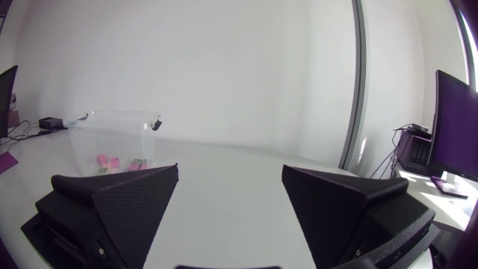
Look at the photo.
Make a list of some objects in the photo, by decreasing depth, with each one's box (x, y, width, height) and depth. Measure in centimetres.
pink candy: [109, 157, 11, 10]; 36.8 cm
pink candy: [96, 155, 12, 12]; 35.7 cm
clear plastic bin: [67, 111, 94, 65]; 34.1 cm

